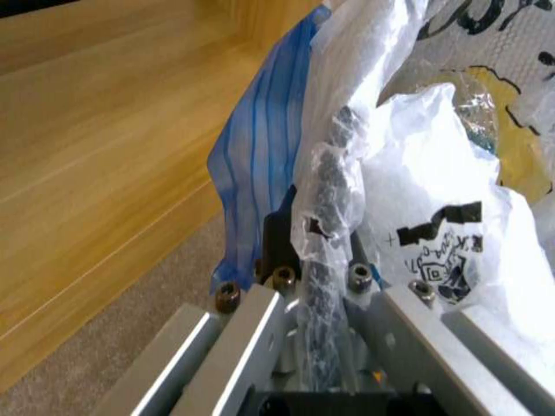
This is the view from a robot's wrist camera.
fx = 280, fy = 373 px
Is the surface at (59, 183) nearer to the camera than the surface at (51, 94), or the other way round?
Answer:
the surface at (59, 183)
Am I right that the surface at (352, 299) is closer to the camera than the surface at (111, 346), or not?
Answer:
yes
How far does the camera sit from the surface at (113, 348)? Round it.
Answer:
14 inches
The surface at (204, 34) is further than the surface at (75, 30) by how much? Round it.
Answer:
4 inches
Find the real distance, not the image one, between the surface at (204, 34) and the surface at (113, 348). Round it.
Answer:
18 inches
